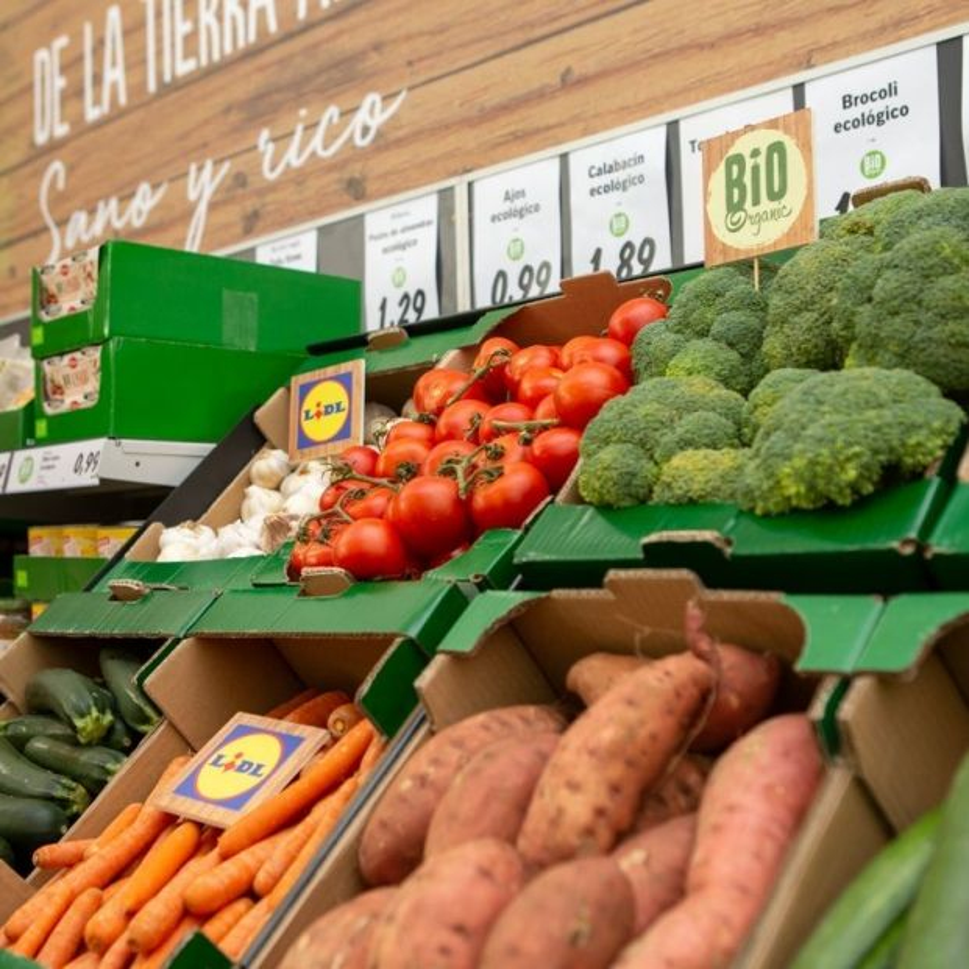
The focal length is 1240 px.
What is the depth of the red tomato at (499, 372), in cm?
262.3
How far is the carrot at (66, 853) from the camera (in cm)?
215.6
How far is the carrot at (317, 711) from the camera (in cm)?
217.8
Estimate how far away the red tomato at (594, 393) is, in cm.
215.4
